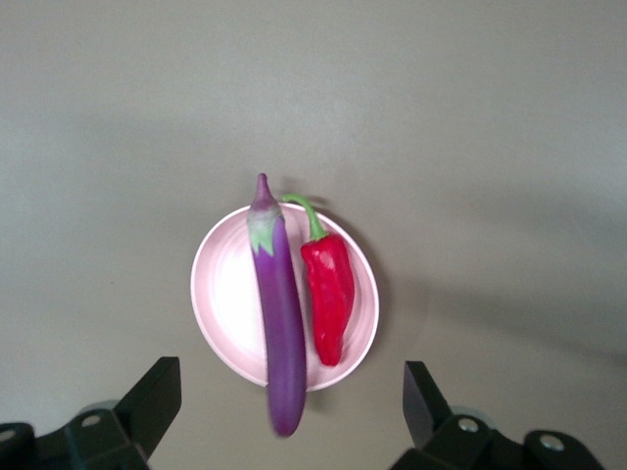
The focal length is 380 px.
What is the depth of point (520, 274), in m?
0.34
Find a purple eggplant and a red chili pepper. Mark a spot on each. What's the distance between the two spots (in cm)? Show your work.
Purple eggplant: pixel (284, 332), depth ≈ 34.3 cm
Red chili pepper: pixel (325, 255), depth ≈ 33.4 cm
Offset across the image ≈ 7.9 cm
Depth offset = 34.3 − 33.4 = 0.9 cm
Straight-line distance = √(offset across the image² + depth offset²) = √(7.9² + 0.9²) = 8.0 cm
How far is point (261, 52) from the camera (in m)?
0.36
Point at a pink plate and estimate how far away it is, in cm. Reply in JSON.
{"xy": [225, 298], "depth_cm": 41.0}
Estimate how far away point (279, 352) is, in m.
0.35
